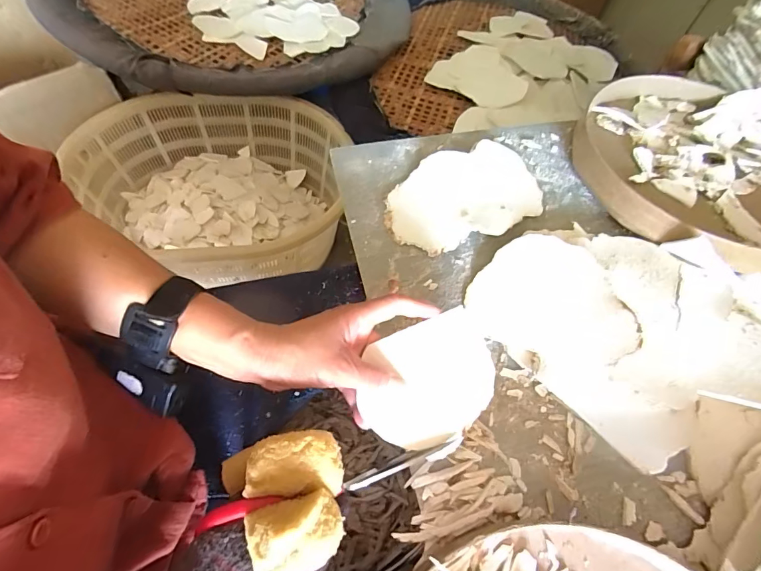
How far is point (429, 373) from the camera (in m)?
0.33
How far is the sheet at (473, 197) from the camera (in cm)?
48.1
